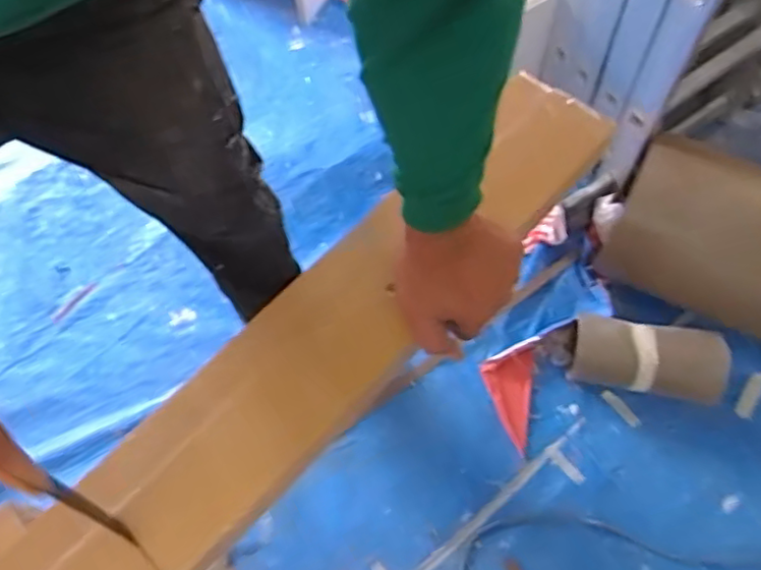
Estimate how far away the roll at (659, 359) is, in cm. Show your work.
Edge pixels: (575, 345), (730, 371)
Real size ~ 27.9 cm
Size in the image = sqrt((730 - 575)**2 + (371 - 345)**2) = 157 px
Focal length ~ 640 px
Depth = focal length * real size / size in the image = 640 * 27.9 / 157 = 113.7 cm
